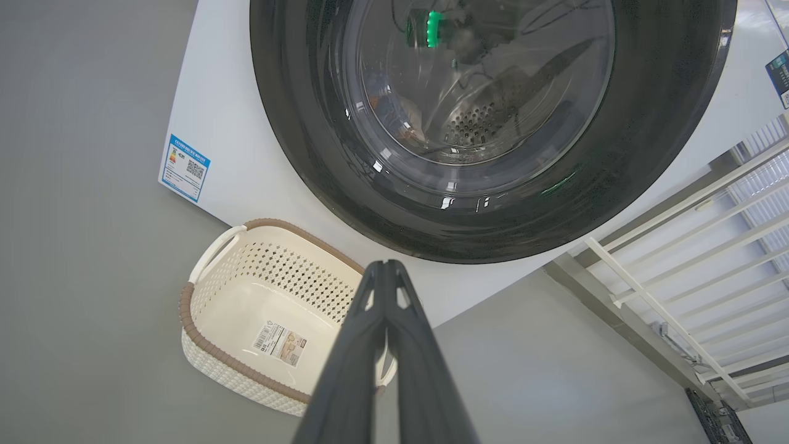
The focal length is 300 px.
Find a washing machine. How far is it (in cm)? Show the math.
Position in the image: (458, 131)
Endpoints: (161, 162), (708, 162)
Span in pixels = 708 - 161 = 547 px
Real span ≈ 74.3 cm
Depth = focal length * real span / span in pixels = 300 * 74.3 / 547 = 40.7 cm
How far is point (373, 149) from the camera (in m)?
0.39
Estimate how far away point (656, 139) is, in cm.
29.0
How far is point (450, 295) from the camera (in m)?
0.53
